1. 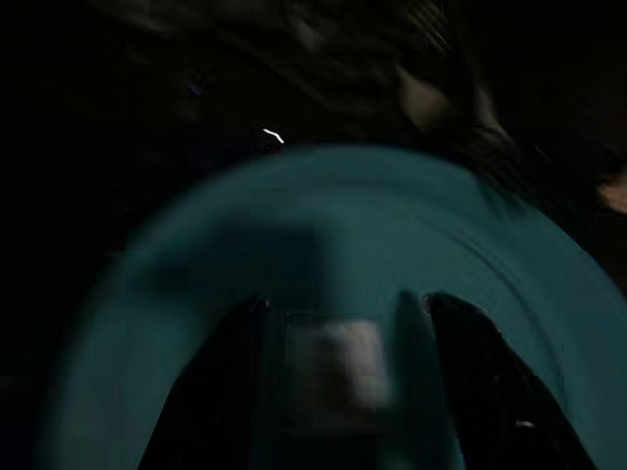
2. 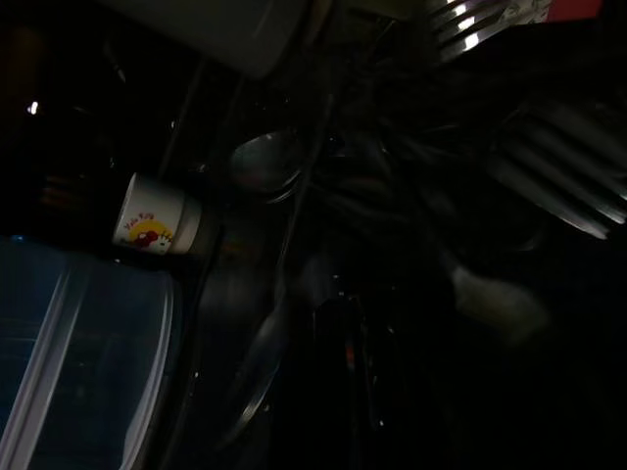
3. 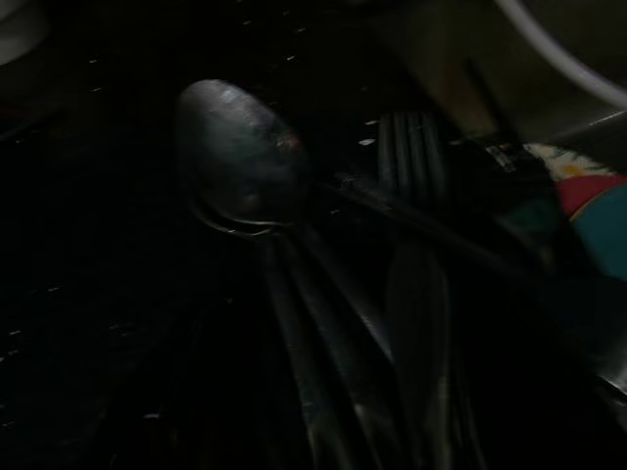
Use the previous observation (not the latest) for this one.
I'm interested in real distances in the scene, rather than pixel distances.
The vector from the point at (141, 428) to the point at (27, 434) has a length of 8.6 cm.
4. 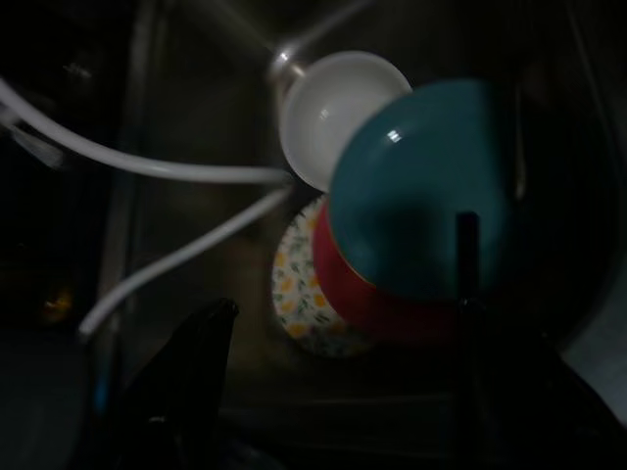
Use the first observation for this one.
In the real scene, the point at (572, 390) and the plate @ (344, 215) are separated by 10.1 cm, point to point.
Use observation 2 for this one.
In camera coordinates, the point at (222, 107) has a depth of 48.8 cm.
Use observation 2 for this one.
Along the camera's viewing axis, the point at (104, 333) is 37.9 cm out.
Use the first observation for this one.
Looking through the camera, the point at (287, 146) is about 20.3 cm away.
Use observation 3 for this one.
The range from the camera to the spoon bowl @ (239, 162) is 14.1 cm.
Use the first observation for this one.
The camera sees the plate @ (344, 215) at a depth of 16.2 cm.
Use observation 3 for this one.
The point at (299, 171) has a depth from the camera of 14.2 cm.
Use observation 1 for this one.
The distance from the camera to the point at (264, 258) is 14.6 cm.
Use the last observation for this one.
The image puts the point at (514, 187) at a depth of 30.0 cm.
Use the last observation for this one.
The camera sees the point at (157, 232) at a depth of 36.6 cm.
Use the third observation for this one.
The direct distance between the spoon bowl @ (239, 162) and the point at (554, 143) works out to 37.8 cm.
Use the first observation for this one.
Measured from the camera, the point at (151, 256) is 14.4 cm away.
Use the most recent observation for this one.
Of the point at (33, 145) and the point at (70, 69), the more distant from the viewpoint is the point at (70, 69).
